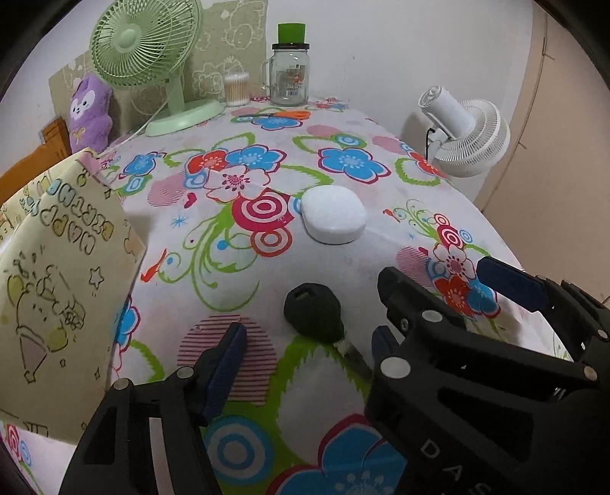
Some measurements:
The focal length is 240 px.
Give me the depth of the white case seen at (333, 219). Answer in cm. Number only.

15.7

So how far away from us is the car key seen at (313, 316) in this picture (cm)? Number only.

12.7

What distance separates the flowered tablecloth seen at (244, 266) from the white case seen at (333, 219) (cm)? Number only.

6.8

